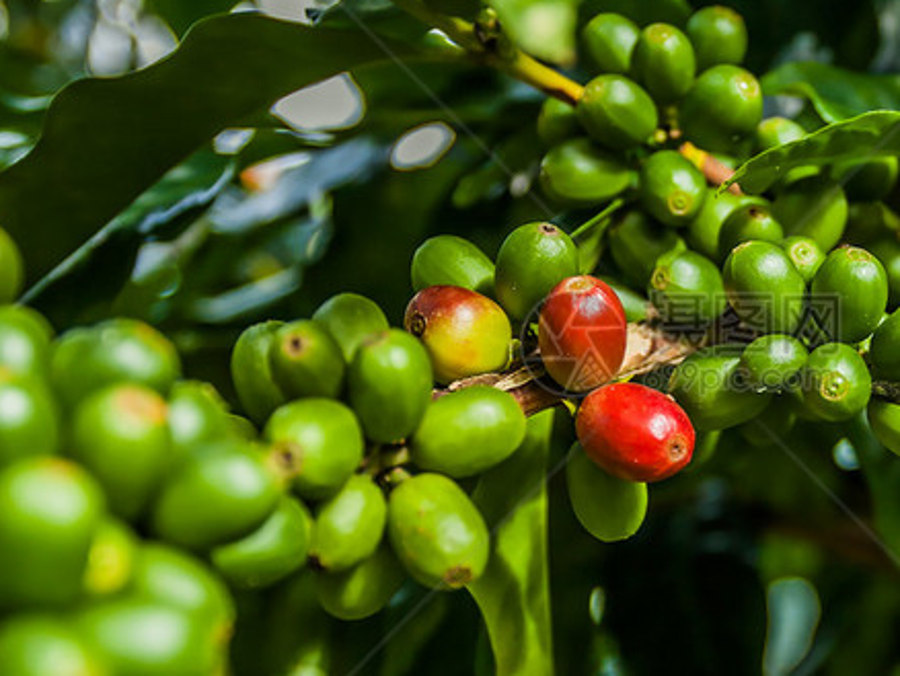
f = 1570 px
Between the red coffee cherry at 582,333 and the green leaf at 163,122, the more distant from the lens is the green leaf.
From the viewpoint of this photo, the green coffee cherry at 38,535 is 14.3 centimeters away.
The red coffee cherry at 582,333 is roughly 1.2 centimeters across.
